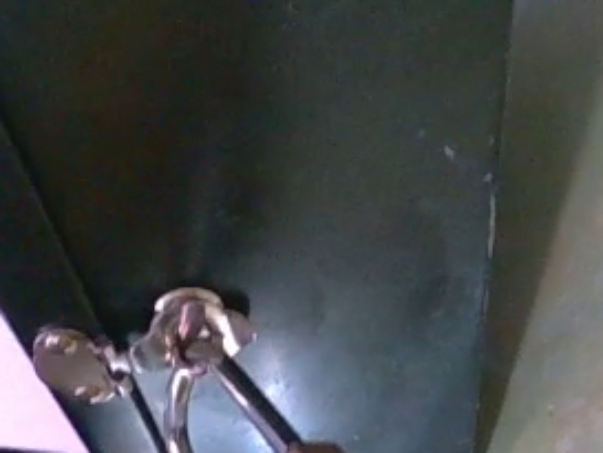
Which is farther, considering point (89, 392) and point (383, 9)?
point (89, 392)

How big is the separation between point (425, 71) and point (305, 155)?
21mm

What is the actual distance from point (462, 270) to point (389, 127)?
0.127ft

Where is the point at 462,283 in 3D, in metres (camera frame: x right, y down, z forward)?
(0.030, 0.011, 0.157)

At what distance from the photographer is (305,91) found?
0.120 meters

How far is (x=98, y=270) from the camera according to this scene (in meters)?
0.137

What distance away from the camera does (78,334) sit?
0.479 feet

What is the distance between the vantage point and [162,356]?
14.9 centimetres

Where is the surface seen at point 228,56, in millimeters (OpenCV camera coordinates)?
(-9, -21, 114)

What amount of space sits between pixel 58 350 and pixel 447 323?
0.072m

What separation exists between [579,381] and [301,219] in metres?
0.102

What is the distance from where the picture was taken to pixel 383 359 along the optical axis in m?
0.172

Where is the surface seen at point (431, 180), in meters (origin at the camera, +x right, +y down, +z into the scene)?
(0.021, -0.007, 0.136)

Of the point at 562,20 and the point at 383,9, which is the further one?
the point at 562,20

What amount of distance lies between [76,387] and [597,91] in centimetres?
14.0

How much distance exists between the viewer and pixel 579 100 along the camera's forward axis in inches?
8.52

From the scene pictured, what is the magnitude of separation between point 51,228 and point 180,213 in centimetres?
1.9

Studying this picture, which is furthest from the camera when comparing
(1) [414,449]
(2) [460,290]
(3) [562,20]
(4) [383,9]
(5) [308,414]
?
(3) [562,20]

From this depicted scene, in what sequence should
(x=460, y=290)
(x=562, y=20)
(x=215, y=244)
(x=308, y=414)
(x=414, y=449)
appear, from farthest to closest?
(x=562, y=20) > (x=414, y=449) > (x=308, y=414) > (x=460, y=290) > (x=215, y=244)

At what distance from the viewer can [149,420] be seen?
0.545 feet

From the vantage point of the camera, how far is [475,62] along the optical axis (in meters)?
0.121

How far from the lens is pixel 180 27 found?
0.359ft

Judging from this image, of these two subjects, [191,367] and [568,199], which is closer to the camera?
[191,367]
